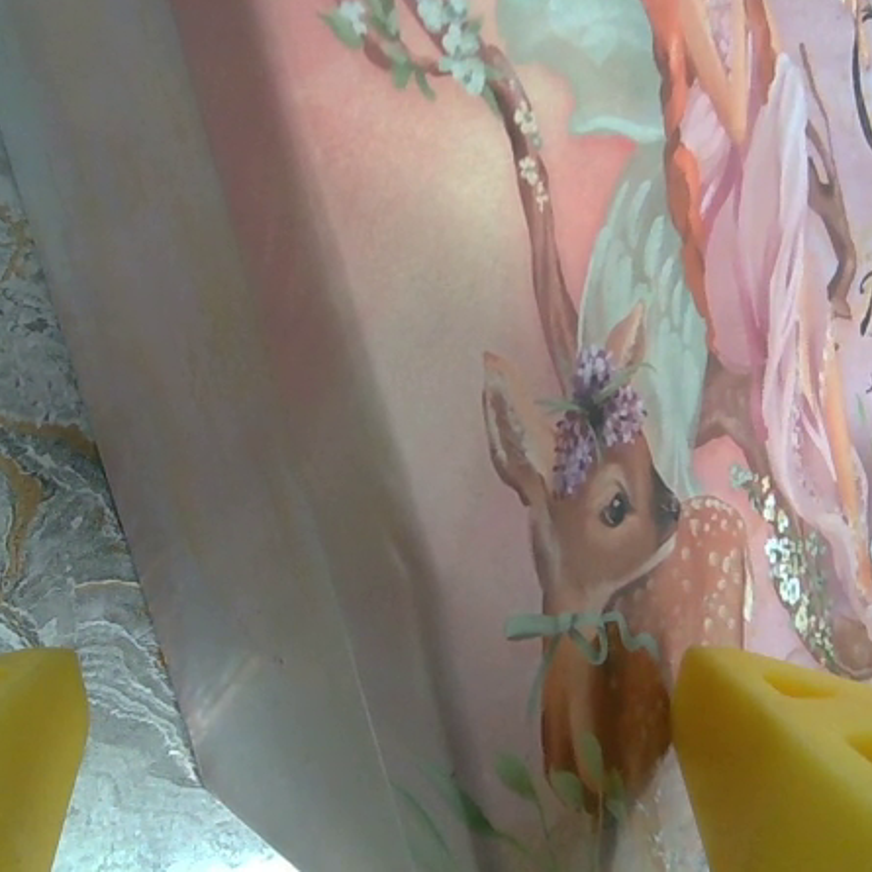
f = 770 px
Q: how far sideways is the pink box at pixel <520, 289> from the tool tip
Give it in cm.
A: Estimate: 1.4cm to the right.
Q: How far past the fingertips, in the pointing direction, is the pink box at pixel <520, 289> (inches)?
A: Close to 0.3in.
